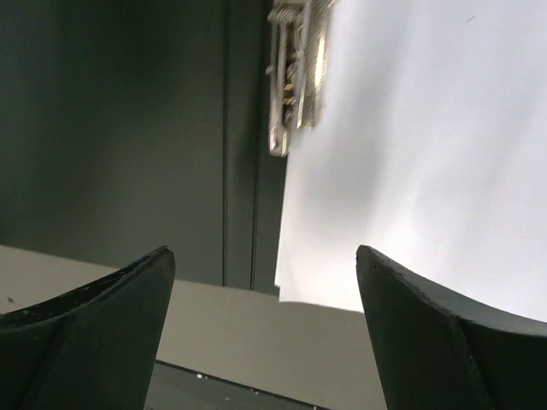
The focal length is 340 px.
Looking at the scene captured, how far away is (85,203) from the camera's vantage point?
0.763 feet

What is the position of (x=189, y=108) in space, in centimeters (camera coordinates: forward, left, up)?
(19.0, 4.8, 5.6)

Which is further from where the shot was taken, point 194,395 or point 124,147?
point 194,395

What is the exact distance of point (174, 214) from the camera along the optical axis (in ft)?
0.729

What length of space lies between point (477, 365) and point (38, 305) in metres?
0.100

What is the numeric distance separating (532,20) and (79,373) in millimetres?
209

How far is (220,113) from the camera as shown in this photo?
0.615 ft

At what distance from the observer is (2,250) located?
0.269 meters

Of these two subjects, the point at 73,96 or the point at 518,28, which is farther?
the point at 73,96

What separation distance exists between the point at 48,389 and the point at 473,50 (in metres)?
0.195

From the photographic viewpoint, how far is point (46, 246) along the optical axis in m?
0.257

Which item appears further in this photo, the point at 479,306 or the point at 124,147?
the point at 124,147

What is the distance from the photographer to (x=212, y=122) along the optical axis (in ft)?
0.626

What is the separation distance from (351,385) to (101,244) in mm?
219

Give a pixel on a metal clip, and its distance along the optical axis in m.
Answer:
[295, 68], 0.170 m

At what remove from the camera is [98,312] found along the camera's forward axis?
0.082 m

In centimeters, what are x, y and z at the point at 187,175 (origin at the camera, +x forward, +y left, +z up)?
(20.8, 5.3, 2.0)

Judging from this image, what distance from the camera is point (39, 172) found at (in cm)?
22.9
